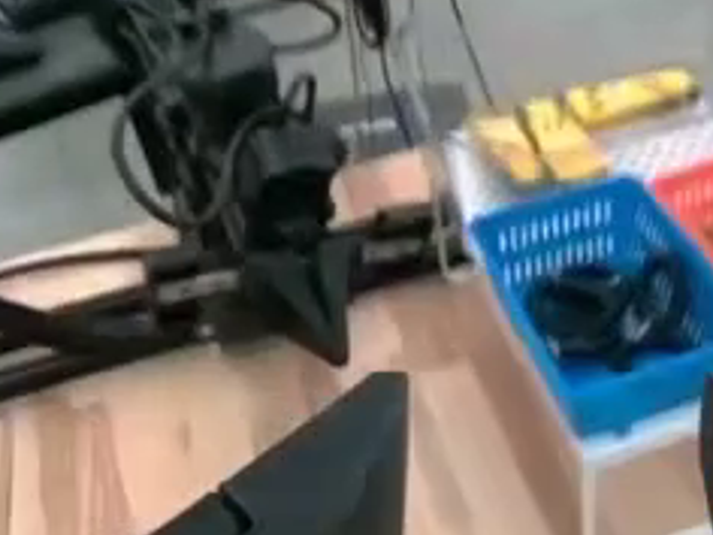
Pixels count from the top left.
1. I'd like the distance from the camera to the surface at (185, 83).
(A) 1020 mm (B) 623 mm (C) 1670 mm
B
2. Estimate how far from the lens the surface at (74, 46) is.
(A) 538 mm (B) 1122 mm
B
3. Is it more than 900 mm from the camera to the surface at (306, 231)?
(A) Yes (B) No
B
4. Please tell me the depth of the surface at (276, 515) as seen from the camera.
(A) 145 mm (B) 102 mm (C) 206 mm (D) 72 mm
D
